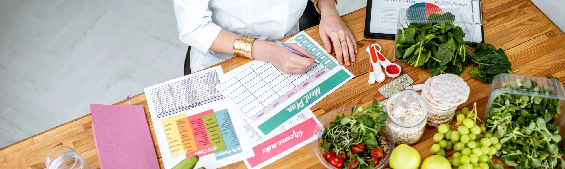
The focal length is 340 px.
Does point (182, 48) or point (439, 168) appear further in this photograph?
point (182, 48)

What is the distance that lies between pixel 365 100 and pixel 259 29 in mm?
491

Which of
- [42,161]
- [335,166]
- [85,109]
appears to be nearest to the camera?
[335,166]

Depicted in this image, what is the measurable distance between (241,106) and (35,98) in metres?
1.90

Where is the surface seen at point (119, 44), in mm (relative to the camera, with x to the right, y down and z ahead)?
(-1146, -284, 2398)

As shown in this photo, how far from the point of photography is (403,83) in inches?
39.7

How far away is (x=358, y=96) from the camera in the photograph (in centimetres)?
101

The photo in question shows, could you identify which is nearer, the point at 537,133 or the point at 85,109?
the point at 537,133

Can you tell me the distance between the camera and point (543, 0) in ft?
7.39

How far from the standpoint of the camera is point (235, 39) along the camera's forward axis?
44.5 inches

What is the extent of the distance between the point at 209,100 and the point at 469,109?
750mm

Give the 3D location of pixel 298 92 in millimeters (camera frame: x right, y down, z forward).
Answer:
(47, 25, 1027)

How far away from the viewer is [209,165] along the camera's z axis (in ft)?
3.05

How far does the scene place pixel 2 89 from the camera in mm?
2254

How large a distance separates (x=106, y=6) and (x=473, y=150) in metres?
2.63

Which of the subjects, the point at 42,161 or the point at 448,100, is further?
the point at 42,161

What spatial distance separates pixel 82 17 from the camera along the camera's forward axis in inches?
100

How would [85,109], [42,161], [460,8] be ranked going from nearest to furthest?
[42,161] < [460,8] < [85,109]

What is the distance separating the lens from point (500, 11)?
116 centimetres

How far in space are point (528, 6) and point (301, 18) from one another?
0.82 m

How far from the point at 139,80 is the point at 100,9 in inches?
29.6

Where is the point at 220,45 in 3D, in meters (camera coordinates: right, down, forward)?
(-0.21, -0.13, 1.15)

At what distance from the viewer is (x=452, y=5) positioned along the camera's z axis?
1.19 meters
